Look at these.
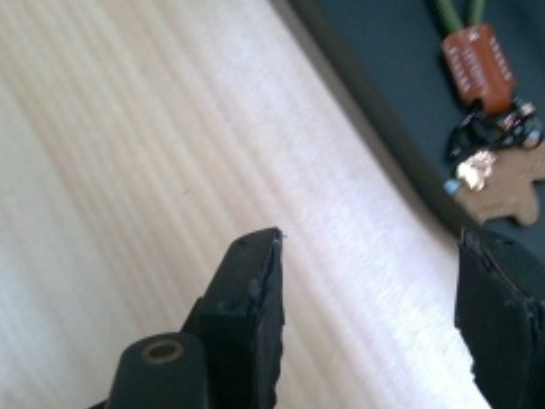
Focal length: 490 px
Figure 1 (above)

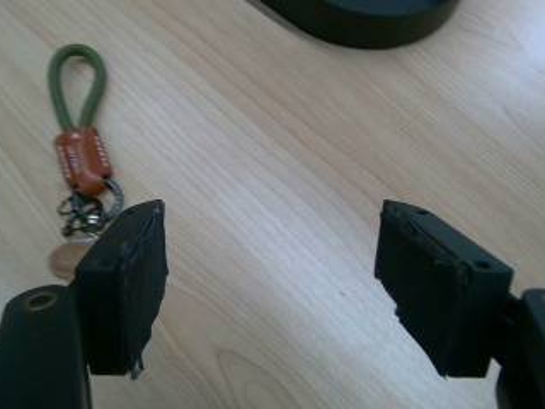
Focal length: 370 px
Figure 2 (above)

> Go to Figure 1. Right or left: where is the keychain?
Right.
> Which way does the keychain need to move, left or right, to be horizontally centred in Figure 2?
Right.
